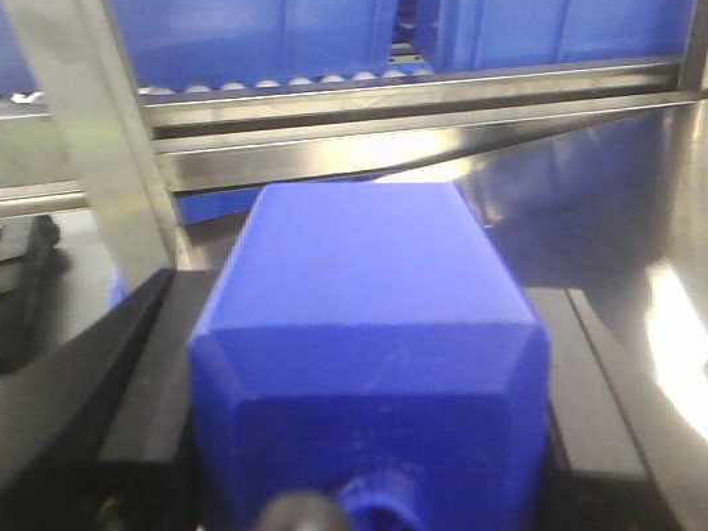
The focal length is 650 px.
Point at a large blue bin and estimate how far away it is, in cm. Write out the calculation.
Position in the image: (369, 347)
Edge pixels: (191, 357), (548, 357)
Apparent size = 548 - 191 = 357 px
True size ~ 4.1 cm
Depth = focal length * true size / apparent size = 650 * 4.1 / 357 = 7.5 cm
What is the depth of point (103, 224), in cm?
54.5
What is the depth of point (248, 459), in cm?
7.4
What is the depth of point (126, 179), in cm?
53.3
